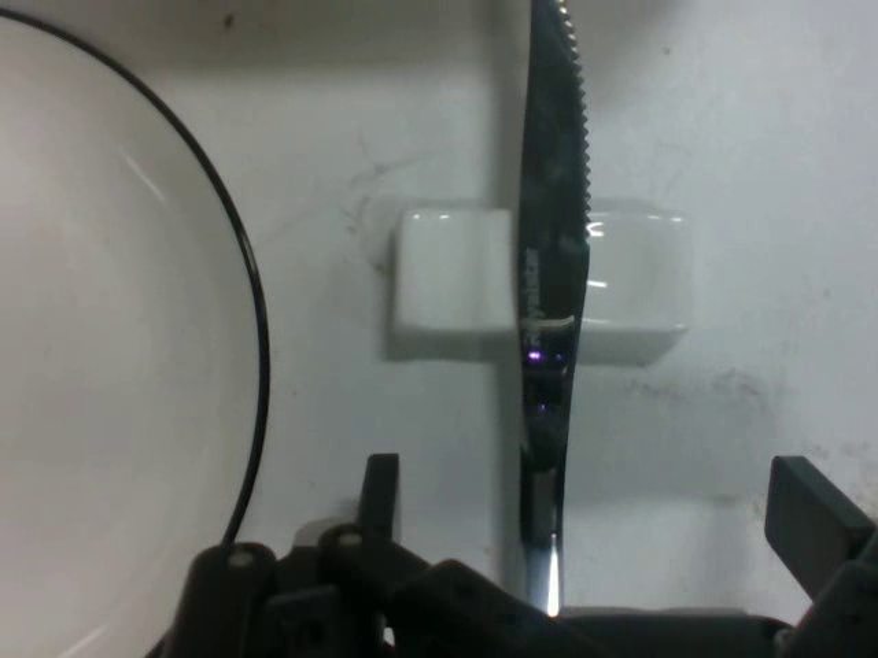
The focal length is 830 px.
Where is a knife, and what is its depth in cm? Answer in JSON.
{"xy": [553, 211], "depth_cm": 19.5}
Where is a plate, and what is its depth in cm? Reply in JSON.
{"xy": [135, 325], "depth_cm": 20.4}
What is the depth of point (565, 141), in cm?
20.1
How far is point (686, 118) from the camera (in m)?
0.22
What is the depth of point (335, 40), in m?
0.22
